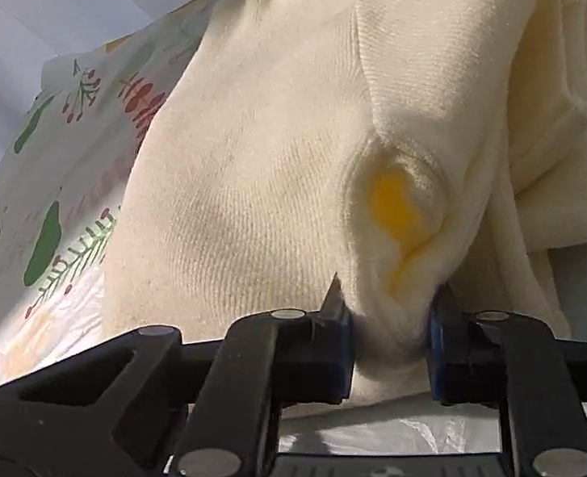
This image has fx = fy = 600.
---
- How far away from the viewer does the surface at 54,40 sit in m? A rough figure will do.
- 0.69 meters
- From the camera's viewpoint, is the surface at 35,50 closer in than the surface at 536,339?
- Nope
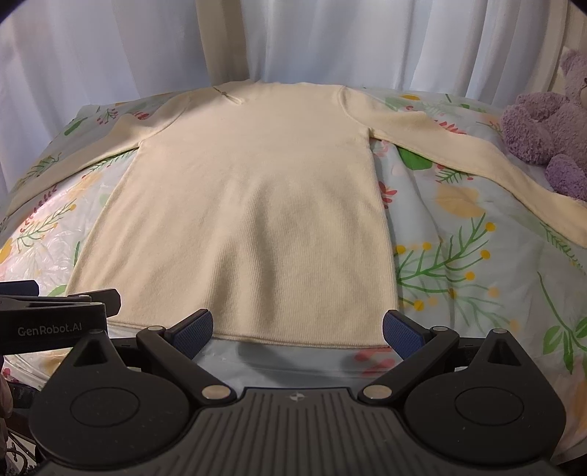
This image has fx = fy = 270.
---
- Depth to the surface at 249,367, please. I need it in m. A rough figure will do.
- 0.21 meters
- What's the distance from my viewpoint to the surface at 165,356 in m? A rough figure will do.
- 0.07 meters
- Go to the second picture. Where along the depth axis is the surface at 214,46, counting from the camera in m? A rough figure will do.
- 0.48 meters
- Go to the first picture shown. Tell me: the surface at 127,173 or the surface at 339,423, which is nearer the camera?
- The surface at 339,423
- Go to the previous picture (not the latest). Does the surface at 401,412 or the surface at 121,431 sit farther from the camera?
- The surface at 401,412
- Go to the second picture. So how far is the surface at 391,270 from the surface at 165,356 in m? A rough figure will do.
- 0.22 meters
